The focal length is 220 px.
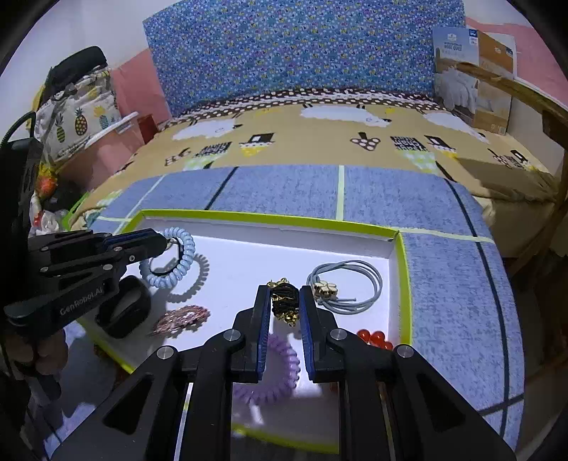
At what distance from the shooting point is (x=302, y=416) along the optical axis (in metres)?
0.099

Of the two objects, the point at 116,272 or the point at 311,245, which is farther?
the point at 311,245

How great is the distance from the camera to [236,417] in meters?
0.101

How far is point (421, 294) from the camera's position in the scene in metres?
0.141

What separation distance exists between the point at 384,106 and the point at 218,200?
0.928m

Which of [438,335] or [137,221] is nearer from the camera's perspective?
[438,335]

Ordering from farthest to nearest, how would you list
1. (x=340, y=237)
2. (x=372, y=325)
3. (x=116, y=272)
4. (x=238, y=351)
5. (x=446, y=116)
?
(x=446, y=116), (x=340, y=237), (x=372, y=325), (x=116, y=272), (x=238, y=351)

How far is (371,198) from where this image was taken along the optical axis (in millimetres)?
225

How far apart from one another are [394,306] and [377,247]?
51 mm

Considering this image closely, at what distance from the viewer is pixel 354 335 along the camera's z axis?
73 millimetres

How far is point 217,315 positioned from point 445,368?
0.572ft

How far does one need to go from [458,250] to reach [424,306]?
78mm

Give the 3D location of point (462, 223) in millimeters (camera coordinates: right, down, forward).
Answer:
(199, -16, 180)

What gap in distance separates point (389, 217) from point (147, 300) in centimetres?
24.3

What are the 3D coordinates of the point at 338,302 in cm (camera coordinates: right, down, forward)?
(4.0, 4.5, 14.6)

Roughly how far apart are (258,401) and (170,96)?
1.580 m

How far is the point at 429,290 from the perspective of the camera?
14.1 cm

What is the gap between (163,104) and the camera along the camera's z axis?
43.06 inches

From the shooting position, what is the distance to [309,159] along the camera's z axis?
1.492 ft

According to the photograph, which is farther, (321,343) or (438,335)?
(438,335)

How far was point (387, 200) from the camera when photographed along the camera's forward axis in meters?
0.220

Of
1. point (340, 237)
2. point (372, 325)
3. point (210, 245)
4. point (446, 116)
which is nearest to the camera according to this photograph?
point (372, 325)

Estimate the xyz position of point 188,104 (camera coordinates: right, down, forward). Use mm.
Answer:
(-600, -857, 1117)
